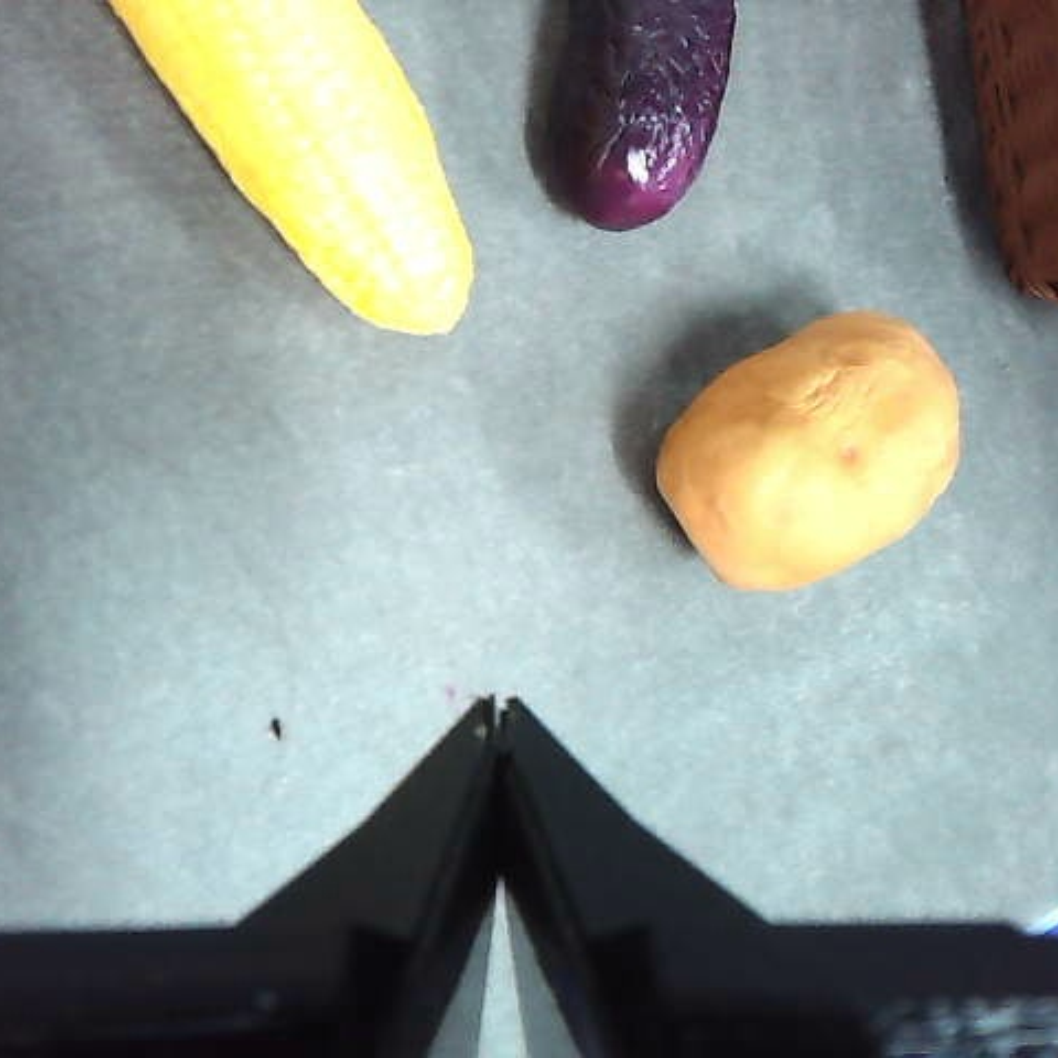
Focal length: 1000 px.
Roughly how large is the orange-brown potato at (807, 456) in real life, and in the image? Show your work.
True size ≈ 8.1 cm
Endpoints: (682, 526), (952, 377)
Size in the image = √((952 − 682)² + (526 − 377)²) = 308 px
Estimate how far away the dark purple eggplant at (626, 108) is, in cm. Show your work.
True size ≈ 4.2 cm
Endpoints: (551, 98), (717, 121)
Size in the image = √((717 − 551)² + (121 − 98)²) = 168 px
Depth = focal length × true size / size in the image = 1000 × 4.2 / 168 = 25.0 cm
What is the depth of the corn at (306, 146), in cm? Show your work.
True size ≈ 4.2 cm
Endpoints: (244, 191), (405, 76)
Size in the image = √((405 − 244)² + (191 − 76)²) = 198 px
Depth = focal length × true size / size in the image = 1000 × 4.2 / 198 = 21.2 cm
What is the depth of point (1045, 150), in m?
0.319
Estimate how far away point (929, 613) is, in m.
0.327
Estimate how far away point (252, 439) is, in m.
0.225
